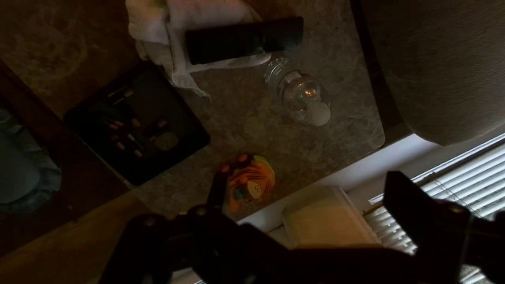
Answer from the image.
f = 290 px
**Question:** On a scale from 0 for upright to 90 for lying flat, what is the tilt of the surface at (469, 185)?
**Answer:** 33°.

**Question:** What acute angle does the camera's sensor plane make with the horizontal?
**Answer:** 31°.

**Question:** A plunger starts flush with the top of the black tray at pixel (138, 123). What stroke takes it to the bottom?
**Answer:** 3.5 centimetres.

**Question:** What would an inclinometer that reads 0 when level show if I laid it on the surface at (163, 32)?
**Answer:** 51°.

